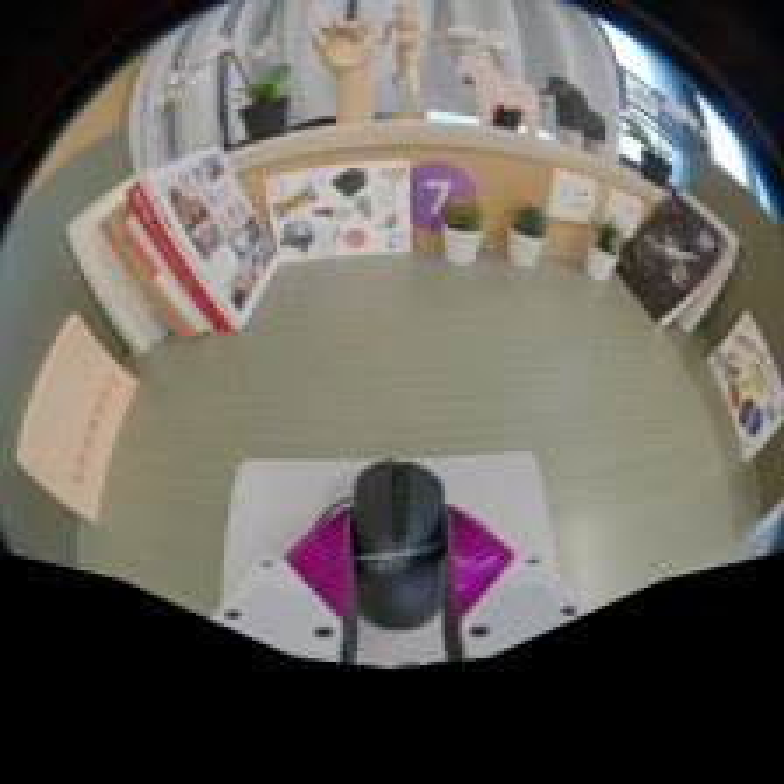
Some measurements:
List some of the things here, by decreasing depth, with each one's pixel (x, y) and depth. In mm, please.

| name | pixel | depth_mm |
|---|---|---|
| white sticker sheet | [362, 208] | 376 |
| small potted succulent | [460, 222] | 363 |
| small potted succulent | [526, 236] | 362 |
| small potted succulent | [603, 253] | 355 |
| white power outlet | [572, 197] | 340 |
| book | [194, 208] | 243 |

